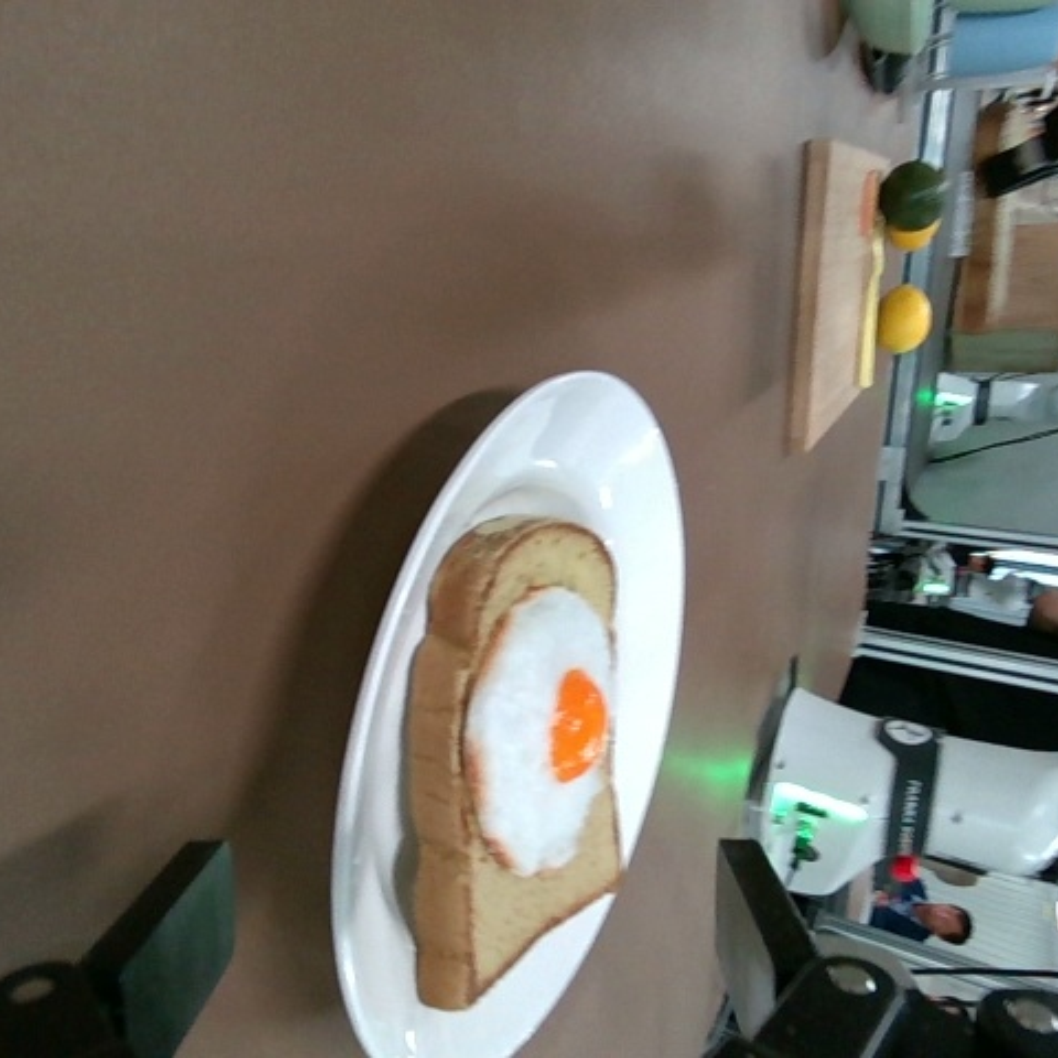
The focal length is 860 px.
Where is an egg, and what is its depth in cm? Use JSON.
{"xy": [538, 726], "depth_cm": 25.4}
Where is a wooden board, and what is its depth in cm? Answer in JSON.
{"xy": [838, 210], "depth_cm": 68.6}
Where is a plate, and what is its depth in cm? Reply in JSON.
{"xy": [574, 452], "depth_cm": 28.3}
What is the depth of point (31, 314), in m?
0.140
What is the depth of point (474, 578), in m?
0.242
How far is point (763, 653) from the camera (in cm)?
73.6
